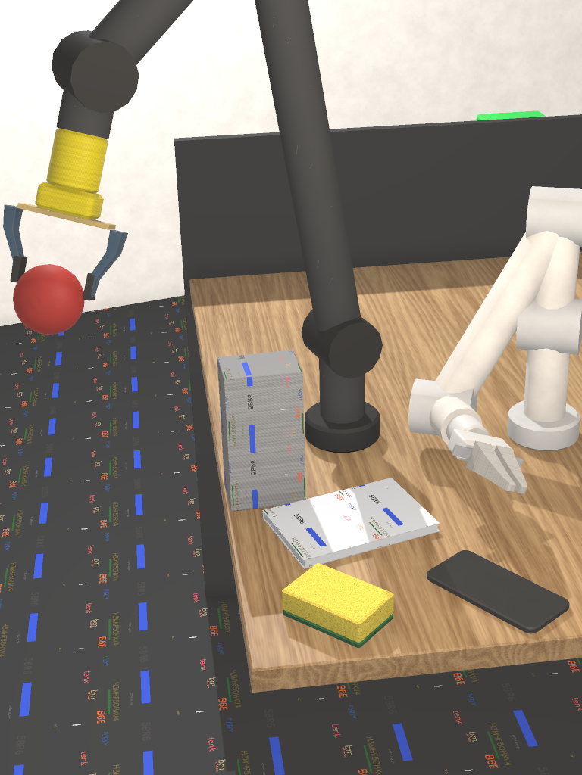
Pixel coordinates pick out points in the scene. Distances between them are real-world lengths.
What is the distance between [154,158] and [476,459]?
2609 millimetres

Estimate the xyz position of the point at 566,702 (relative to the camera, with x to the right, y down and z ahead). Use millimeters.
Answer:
(495, 567, 2216)

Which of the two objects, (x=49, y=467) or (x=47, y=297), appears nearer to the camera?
(x=47, y=297)

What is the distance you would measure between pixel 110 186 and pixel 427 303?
1.956 meters

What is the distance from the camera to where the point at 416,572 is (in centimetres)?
137.9

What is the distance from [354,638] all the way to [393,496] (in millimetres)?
283

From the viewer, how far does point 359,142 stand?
2162 millimetres

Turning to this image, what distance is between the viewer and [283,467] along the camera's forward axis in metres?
1.493

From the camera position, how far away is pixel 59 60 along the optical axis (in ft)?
4.502

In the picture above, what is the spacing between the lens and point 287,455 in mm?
1486

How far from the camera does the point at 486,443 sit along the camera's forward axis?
1.469m

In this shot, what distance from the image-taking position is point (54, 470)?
9.943 ft

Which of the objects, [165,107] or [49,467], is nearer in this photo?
[49,467]

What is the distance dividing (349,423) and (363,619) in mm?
424

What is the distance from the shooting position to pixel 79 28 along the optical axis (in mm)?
3597

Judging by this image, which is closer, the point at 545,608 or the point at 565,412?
the point at 545,608

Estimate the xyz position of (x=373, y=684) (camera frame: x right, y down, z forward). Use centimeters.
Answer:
(15.2, 54.8, 227.5)
